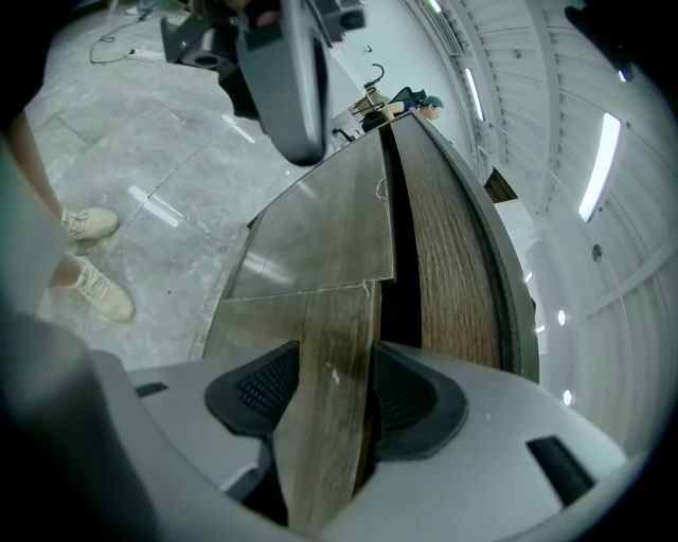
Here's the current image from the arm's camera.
Q: Let me check the distance from the surface at (x=190, y=291) to the wood-grain cabinet door at (x=328, y=348). I need it in millimeters. No need to be exact.
A: approximately 642 millimeters
Q: Looking at this photo, what's the depth of the wood-grain cabinet door at (x=328, y=348) in millimeters? No need to be exact.
A: approximately 118 millimeters
Q: From this vantage point, how far off is the surface at (x=277, y=211) in millimeters? No need to be exact.
A: approximately 439 millimeters
Q: Relative to the camera, is the surface at (x=203, y=181) farther off than the surface at (x=426, y=326)? (yes/no)
A: yes
Q: Need depth of the surface at (x=268, y=391) from the camera. I need it in millimeters. No need to be exact.
A: approximately 61 millimeters
